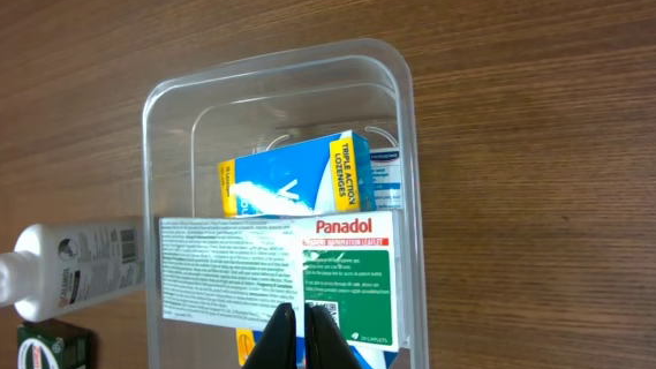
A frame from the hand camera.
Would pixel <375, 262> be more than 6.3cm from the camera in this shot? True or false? True.
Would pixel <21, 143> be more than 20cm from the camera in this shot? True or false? True.
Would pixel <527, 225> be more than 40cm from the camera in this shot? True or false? False.
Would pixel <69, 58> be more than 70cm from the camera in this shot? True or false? False.
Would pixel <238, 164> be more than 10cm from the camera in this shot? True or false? True.
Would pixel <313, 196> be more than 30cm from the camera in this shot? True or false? False.
